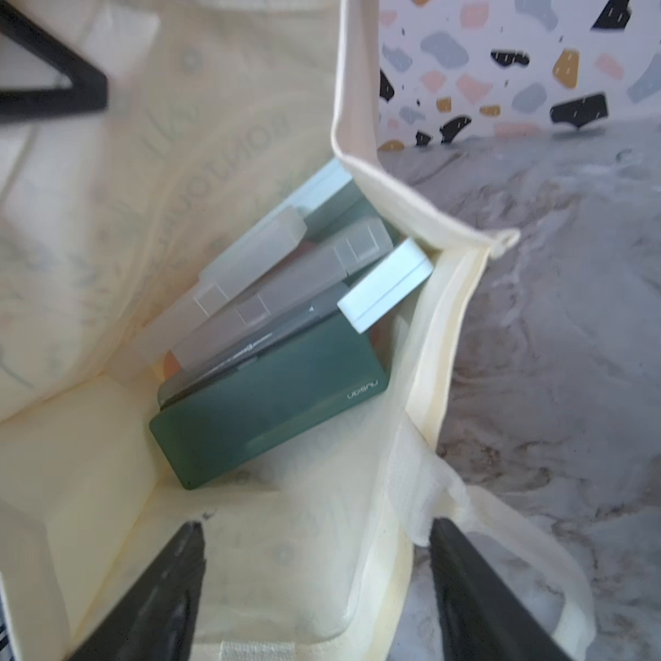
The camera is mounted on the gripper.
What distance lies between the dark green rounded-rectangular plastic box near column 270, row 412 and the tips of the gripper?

7.5in.

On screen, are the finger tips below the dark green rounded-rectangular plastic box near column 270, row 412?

Yes.

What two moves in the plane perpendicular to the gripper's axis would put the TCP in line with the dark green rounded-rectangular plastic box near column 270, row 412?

Left by 1.5in; down by 3.6in.

